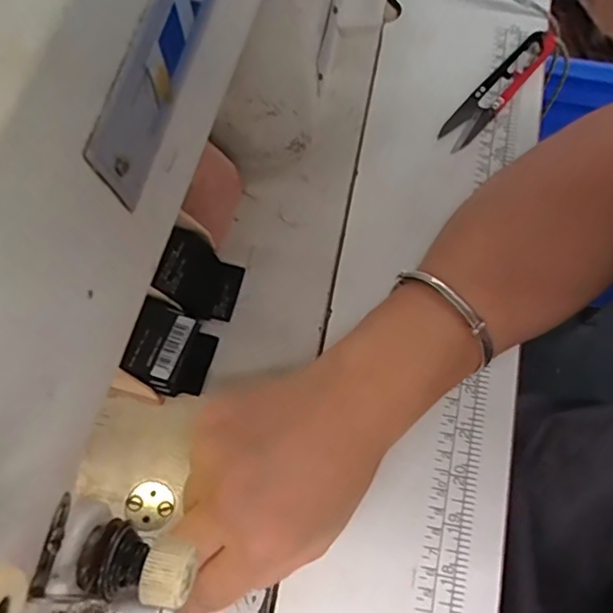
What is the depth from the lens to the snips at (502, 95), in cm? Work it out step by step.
Edge pixels: (557, 38), (452, 149)
Actual size across the view ≈ 10.2 cm
Size in the image = √((557 − 452)² + (149 − 38)²) = 153 px
Focal length ≈ 560 px
Depth = focal length × actual size / size in the image = 560 × 10.2 / 153 = 37.3 cm
